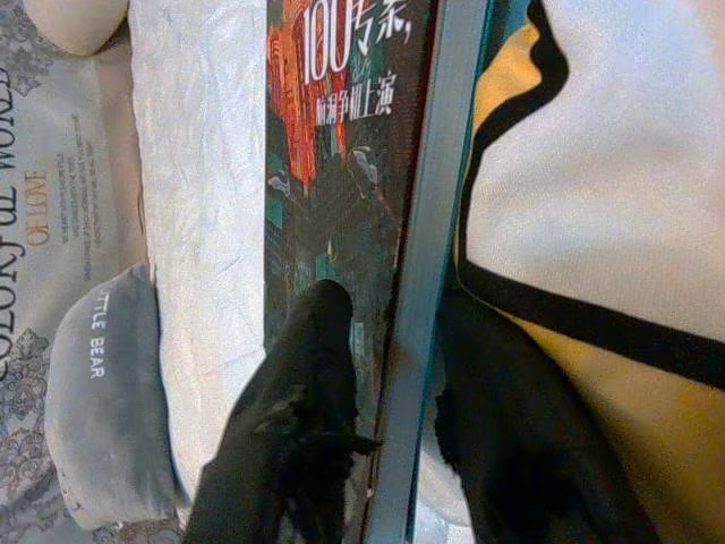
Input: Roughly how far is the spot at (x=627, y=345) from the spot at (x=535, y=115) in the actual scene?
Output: roughly 1.6 inches
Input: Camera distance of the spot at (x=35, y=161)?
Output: roughly 40.1 inches
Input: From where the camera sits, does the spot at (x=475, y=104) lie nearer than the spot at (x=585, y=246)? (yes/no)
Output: no
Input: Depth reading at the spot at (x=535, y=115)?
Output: roughly 3.1 inches
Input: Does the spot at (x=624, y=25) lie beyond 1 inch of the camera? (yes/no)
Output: yes
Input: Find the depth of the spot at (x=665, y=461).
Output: roughly 2.4 inches
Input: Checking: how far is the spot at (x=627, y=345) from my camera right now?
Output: roughly 2.6 inches
